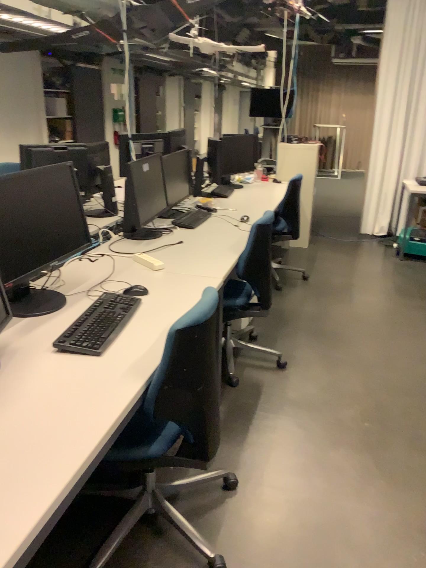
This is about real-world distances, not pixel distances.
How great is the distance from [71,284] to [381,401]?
5.68ft

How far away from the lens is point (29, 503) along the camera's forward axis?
36.9 inches

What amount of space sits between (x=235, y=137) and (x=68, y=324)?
344 cm

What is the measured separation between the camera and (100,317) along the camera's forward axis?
173cm

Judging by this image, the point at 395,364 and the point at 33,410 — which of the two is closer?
the point at 33,410

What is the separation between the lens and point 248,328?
3.17 meters

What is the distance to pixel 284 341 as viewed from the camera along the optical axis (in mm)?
3174

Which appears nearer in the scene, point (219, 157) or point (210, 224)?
point (210, 224)

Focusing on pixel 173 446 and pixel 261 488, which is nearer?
pixel 173 446

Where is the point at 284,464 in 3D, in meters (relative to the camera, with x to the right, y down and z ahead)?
(0.32, 0.82, 2.08)

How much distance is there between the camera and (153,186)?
300 centimetres

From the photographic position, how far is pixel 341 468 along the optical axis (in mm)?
2057

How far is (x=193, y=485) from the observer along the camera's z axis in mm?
1919

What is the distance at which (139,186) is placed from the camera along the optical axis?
293cm

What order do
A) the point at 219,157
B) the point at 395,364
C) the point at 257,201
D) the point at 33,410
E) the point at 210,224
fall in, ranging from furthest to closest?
the point at 219,157 → the point at 257,201 → the point at 210,224 → the point at 395,364 → the point at 33,410

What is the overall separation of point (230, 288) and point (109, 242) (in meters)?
0.77

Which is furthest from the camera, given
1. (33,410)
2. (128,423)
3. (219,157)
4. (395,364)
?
(219,157)

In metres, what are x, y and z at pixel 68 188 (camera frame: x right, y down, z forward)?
(-0.58, -0.36, 1.90)

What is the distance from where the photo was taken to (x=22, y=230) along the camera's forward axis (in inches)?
66.5

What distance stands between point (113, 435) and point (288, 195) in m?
3.35

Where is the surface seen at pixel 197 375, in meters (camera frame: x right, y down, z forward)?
(-0.05, 0.30, 1.47)

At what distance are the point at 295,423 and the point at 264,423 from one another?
0.16m

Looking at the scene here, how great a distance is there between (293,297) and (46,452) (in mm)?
3026
